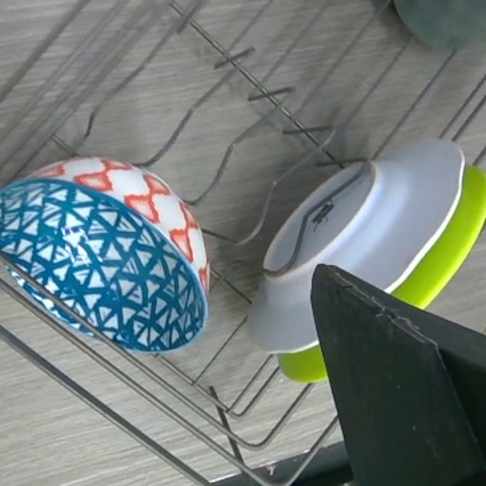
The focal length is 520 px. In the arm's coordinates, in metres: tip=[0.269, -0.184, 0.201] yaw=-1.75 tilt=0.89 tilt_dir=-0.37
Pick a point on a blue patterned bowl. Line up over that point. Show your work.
Blue patterned bowl: pixel (87, 248)
Where the gripper would land: (99, 237)
Gap right in the image: about -0.007 m
Gap up in the image: about -0.006 m
Image right, in the arm's axes = (cos(yaw), sin(yaw)) = (cos(-1.75), sin(-1.75)) = (-0.178, -0.984)
Image up, in the arm's axes = (-sin(yaw), cos(yaw)) = (0.984, -0.178)
Move = gap right * image right + gap up * image up = -0.007 * (-0.178, -0.984) + (-0.006) * (0.984, -0.178) = (-0.005, 0.008) m
Target = tip + move = (0.269, -0.184) + (-0.005, 0.008) = (0.264, -0.176) m
Distance to move = sqrt((-0.005)^2 + 0.008^2) = 0.009 m
Already lined up (within 0.02 m)? 0.009 < 0.02, so yes
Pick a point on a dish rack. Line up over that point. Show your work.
Dish rack: pixel (229, 61)
Where the gripper would land: (99, 237)
Gap right in the image: about 0.086 m
Gap up in the image: about 0.111 m
Image right, in the arm's axes = (cos(yaw), sin(yaw)) = (cos(-1.75), sin(-1.75)) = (-0.178, -0.984)
Image up, in the arm's axes = (-sin(yaw), cos(yaw)) = (0.984, -0.178)
Move = gap right * image right + gap up * image up = 0.086 * (-0.178, -0.984) + 0.111 * (0.984, -0.178) = (0.094, -0.104) m
Target = tip + move = (0.269, -0.184) + (0.094, -0.104) = (0.363, -0.288) m
Distance to move = sqrt(0.094^2 + (-0.104)^2) = 0.140 m
Already lined up (within 0.02 m)? 0.140 >= 0.02, so no
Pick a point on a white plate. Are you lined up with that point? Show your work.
White plate: pixel (386, 219)
Where the gripper would land: (99, 237)
Gap right in the image: about 0.120 m
Gap up in the image: about 0.013 m
Image right, in the arm's axes = (cos(yaw), sin(yaw)) = (cos(-1.75), sin(-1.75)) = (-0.178, -0.984)
Image up, in the arm's axes = (-sin(yaw), cos(yaw)) = (0.984, -0.178)
Move = gap right * image right + gap up * image up = 0.120 * (-0.178, -0.984) + 0.013 * (0.984, -0.178) = (-0.009, -0.120) m
Target = tip + move = (0.269, -0.184) + (-0.009, -0.120) = (0.260, -0.304) m
Distance to move = sqrt((-0.009)^2 + (-0.120)^2) = 0.120 m
Lined up (within 0.02 m)? 0.120 >= 0.02, so no
